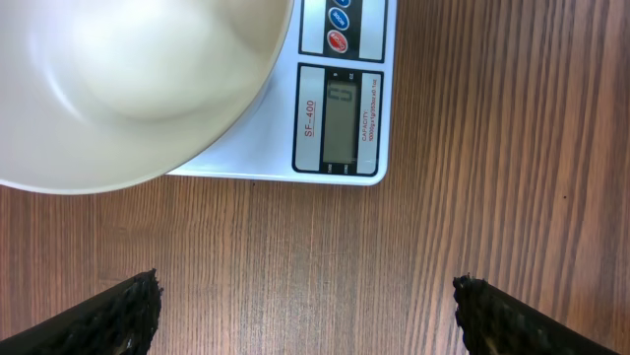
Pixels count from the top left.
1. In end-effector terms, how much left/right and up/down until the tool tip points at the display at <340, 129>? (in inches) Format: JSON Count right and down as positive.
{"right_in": 0.6, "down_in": -0.4}
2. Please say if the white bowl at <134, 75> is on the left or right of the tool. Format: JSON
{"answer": "left"}
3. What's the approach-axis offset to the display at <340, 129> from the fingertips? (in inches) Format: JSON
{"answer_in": 4.9}
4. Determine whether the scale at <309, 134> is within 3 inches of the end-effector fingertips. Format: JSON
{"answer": false}
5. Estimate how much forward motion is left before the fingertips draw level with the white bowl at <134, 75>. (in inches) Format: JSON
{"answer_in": 4.5}
